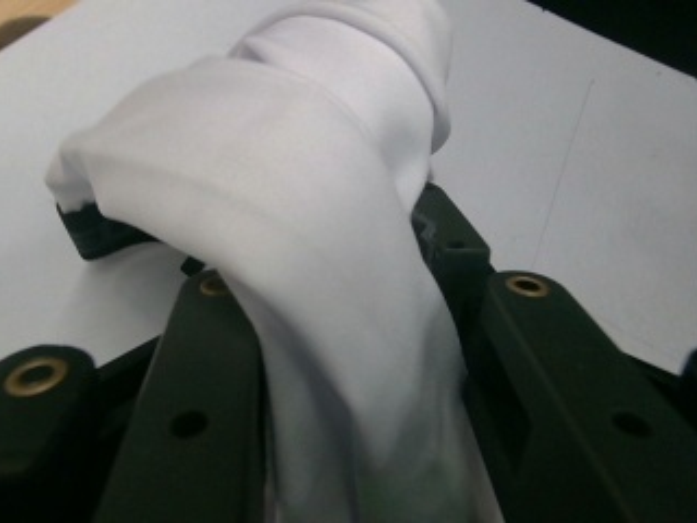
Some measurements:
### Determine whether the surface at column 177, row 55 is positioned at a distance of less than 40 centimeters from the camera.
Yes

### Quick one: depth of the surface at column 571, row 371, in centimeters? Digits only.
6.3

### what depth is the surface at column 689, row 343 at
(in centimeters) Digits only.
25.3

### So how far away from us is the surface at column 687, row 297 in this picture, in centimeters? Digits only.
26.8

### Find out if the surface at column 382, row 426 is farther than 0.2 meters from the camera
No

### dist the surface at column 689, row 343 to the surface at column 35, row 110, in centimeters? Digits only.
35.7

